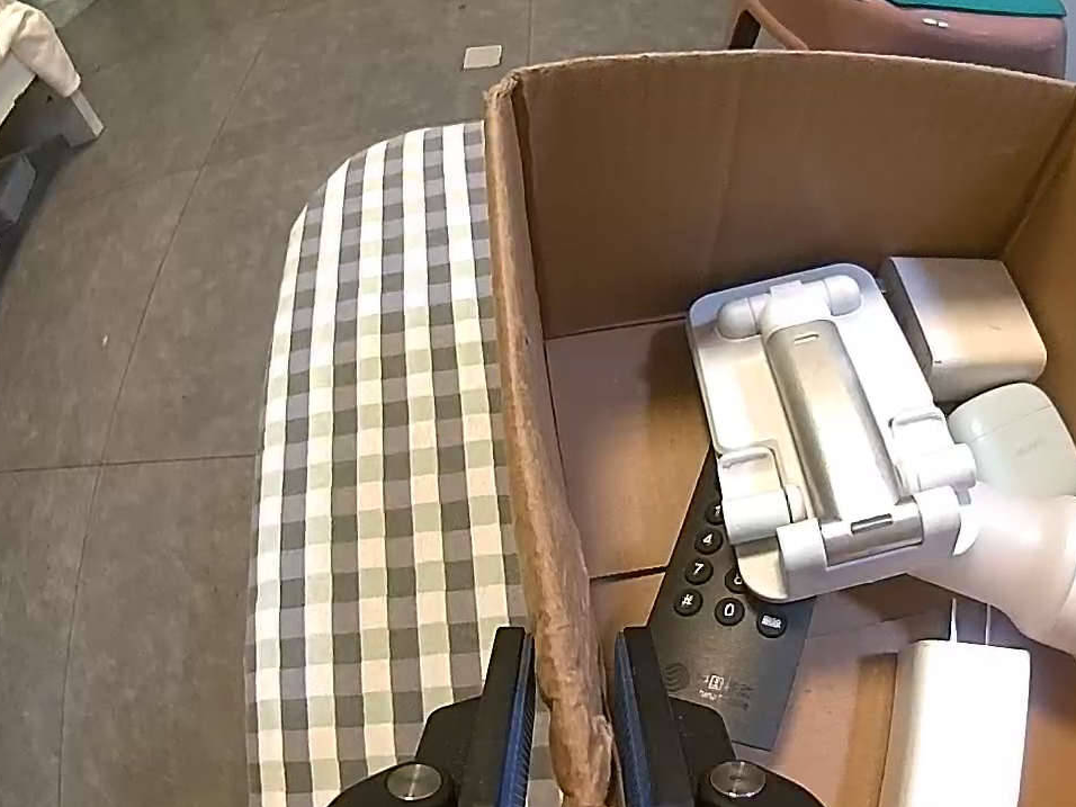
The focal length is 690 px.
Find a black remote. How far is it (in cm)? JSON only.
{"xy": [724, 645], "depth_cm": 16.5}
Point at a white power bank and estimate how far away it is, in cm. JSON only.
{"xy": [962, 696], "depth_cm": 15.6}
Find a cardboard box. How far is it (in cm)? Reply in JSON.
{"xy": [637, 193], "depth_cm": 17.9}
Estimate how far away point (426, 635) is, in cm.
20.3
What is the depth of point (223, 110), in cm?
114.4
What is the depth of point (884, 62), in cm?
14.2
